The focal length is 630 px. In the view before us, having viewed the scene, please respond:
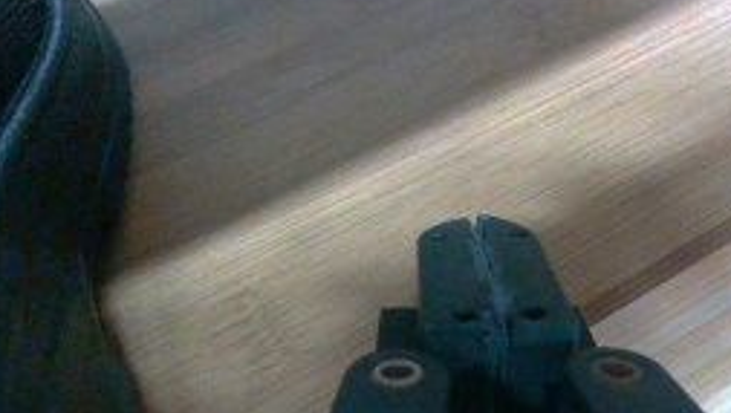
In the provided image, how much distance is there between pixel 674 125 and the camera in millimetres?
132

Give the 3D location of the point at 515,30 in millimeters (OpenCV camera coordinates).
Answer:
(38, -44, 158)

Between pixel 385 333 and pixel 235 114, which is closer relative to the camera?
pixel 385 333

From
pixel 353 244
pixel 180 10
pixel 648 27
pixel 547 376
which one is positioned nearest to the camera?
pixel 547 376

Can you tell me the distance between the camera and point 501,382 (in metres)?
0.075

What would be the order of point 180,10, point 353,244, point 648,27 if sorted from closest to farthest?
point 353,244 → point 648,27 → point 180,10

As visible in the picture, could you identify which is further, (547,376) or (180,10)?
(180,10)

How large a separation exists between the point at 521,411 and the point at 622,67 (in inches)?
3.88

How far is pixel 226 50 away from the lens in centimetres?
17.3

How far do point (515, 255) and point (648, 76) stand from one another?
0.078 metres

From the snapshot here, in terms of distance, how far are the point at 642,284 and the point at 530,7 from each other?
8.3 cm

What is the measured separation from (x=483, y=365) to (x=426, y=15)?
0.115 meters

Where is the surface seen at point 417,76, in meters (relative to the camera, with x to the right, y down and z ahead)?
(0.013, -0.031, 0.155)

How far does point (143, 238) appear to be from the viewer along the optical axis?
141mm

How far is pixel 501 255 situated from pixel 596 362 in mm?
22

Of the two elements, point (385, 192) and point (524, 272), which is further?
point (385, 192)

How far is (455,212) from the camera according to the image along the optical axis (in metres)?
0.130

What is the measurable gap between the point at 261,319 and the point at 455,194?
0.047m

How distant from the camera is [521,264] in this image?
85 mm

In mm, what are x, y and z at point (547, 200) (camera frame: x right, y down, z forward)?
(38, -1, 127)

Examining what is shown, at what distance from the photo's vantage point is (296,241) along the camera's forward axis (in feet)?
0.436

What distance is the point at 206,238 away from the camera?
13.8 cm

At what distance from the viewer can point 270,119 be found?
155mm
